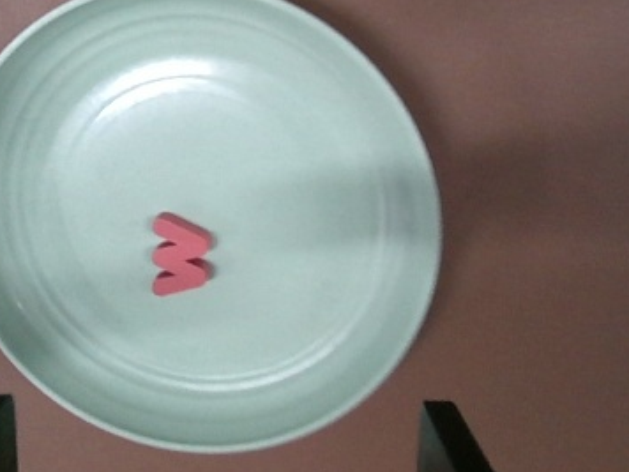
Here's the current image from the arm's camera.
Question: In end-effector terms, how much left/right and up/down until the tool tip points at the green plate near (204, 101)? A rough figure will do. Don't use digits.
Answer: One centimetre to the left, eight centimetres up.

Question: Report the distance the green plate lies ahead of the fingertips along the gripper's heading. A rough figure will do. Don't use digits.
Answer: Twelve centimetres.

